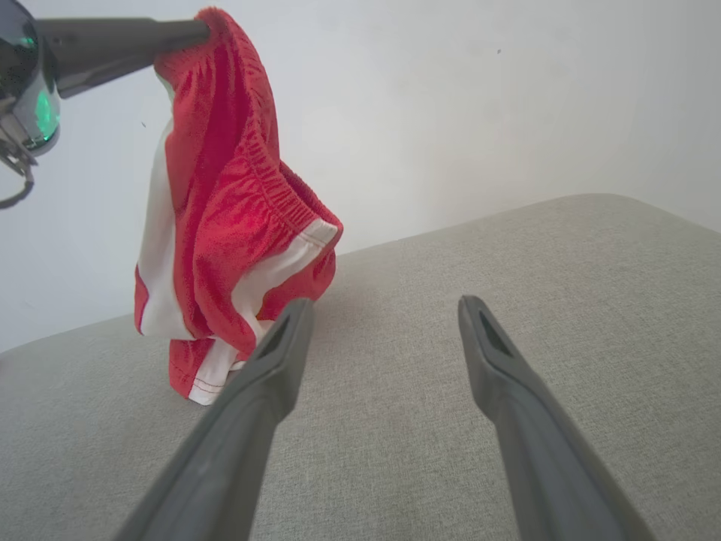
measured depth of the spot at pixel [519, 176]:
632 mm
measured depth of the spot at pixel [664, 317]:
240 mm
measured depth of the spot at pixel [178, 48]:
204 mm
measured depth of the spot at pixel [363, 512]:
194 mm
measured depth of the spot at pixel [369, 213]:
676 mm
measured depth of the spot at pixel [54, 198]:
695 mm
